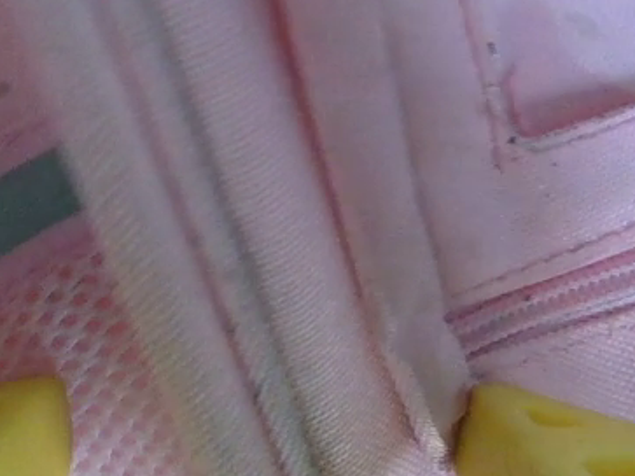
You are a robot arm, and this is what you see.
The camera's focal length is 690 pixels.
Q: what's the forward distance to the bag at pixel (585, 0) from the fingertips along the gripper's pointing direction
Tell me briefly.
A: 2.7 centimetres forward.
Q: Give the two-axis move, ignoring depth, that centers the gripper on the bag at pixel (585, 0). Answer in a sentence.
A: Translate 4.5 centimetres right and 5.0 centimetres up.
